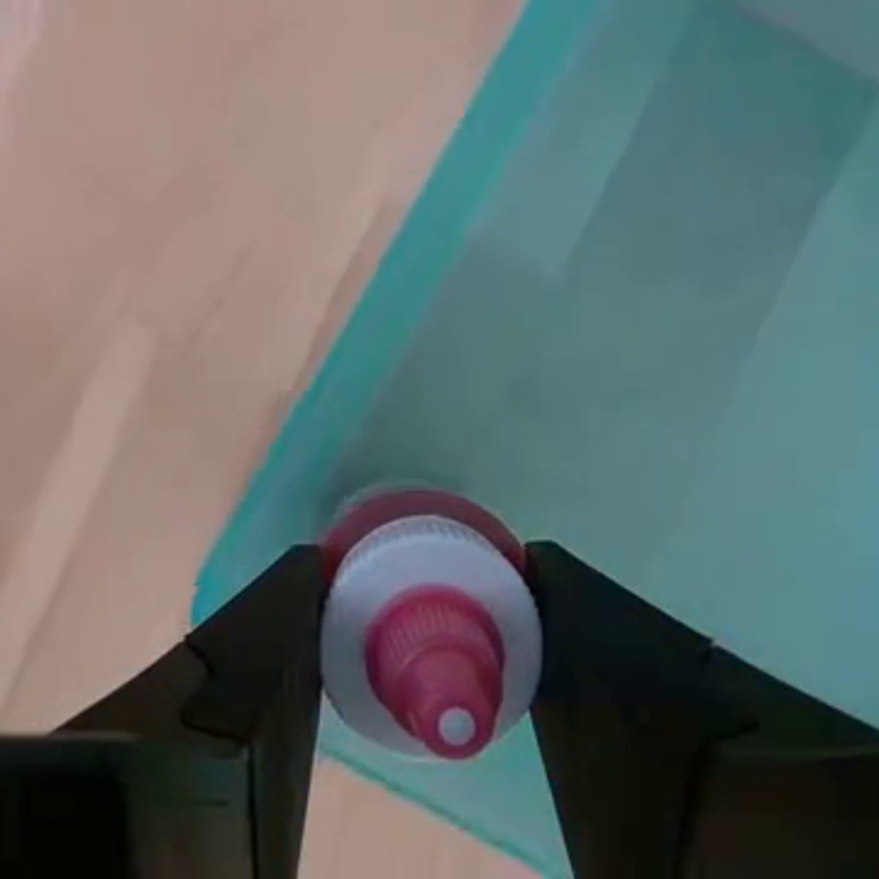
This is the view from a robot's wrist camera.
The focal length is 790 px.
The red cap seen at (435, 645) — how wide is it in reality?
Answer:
1.4 centimeters
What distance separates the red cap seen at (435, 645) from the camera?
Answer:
8.0 centimeters
